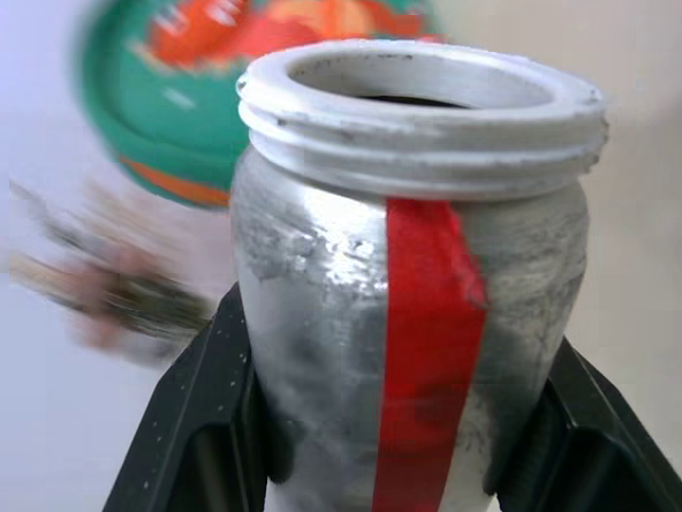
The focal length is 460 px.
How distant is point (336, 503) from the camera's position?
6.5 cm

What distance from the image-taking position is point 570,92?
6.0 centimetres

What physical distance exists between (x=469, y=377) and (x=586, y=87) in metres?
0.04

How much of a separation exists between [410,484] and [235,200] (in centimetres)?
4.6

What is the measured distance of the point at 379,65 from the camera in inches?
2.69

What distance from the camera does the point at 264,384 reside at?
6.3cm

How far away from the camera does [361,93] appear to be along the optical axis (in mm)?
70

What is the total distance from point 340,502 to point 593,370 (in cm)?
4.2

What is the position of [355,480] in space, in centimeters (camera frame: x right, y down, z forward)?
(0.2, 3.1, 6.1)

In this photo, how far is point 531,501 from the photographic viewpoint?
64 millimetres

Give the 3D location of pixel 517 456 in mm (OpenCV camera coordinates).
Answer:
(26, 30, 67)

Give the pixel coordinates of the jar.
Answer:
(411,290)

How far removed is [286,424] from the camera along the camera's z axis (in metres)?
0.06

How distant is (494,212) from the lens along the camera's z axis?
0.06 metres

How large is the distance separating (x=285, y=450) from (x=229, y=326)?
0.02 meters
